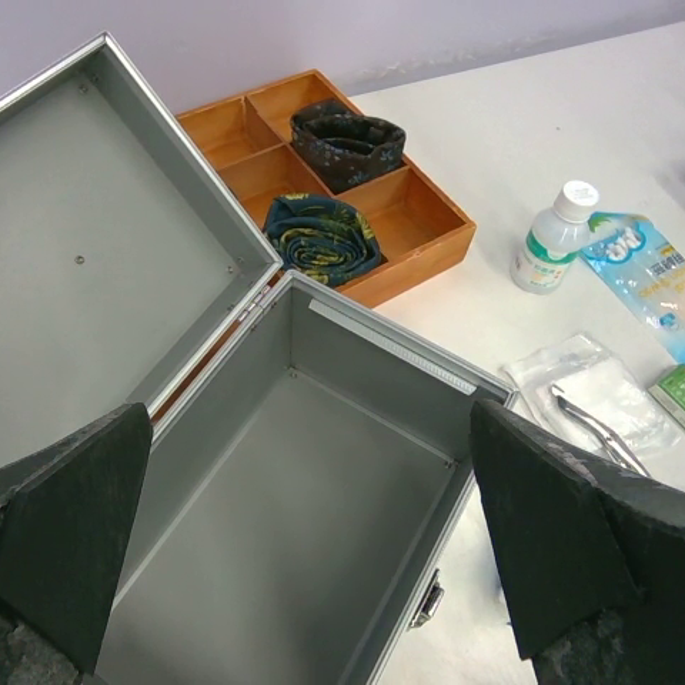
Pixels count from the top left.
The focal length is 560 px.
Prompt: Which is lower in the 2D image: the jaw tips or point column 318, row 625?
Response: point column 318, row 625

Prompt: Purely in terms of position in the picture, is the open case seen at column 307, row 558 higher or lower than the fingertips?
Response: lower

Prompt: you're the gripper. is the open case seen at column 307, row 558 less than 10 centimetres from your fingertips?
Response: nope

